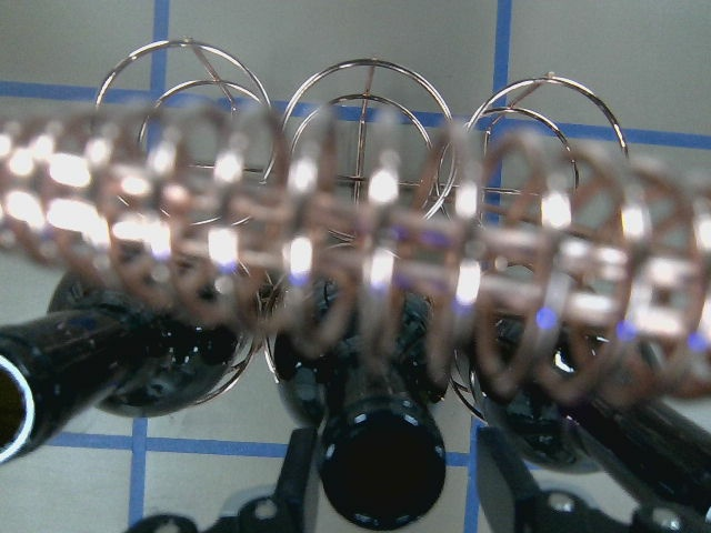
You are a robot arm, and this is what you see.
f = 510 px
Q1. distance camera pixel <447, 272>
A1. It's 10.9 centimetres away.

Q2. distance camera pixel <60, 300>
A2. It's 19.0 centimetres away.

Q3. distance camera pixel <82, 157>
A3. It's 12.7 centimetres away.

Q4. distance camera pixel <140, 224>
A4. It's 12.0 centimetres away.

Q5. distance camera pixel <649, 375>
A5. It's 12.3 centimetres away.

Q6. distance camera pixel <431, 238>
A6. It's 10.8 centimetres away.

